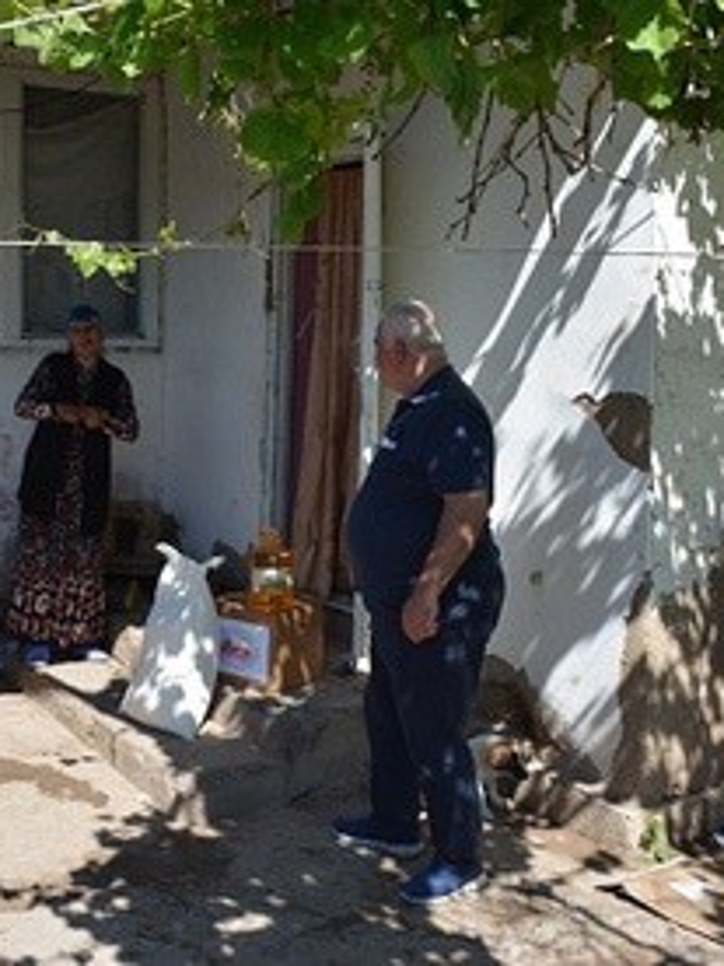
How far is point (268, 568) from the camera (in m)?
6.129
